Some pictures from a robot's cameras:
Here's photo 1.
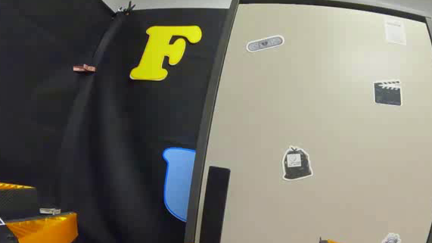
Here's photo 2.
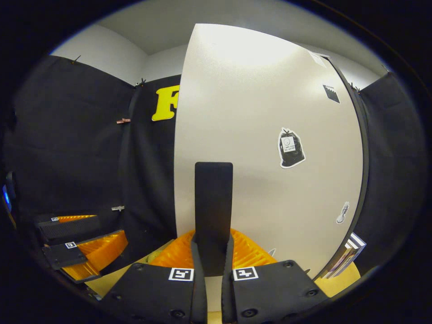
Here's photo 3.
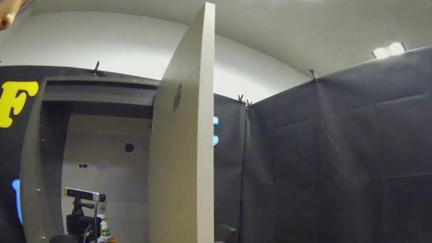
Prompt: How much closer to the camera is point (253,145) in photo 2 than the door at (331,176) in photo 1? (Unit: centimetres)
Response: 13.3

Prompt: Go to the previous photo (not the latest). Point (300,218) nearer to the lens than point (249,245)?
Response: no

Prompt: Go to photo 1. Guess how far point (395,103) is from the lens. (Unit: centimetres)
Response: 27.6

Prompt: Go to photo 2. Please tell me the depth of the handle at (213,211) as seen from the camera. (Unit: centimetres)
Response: 11.1

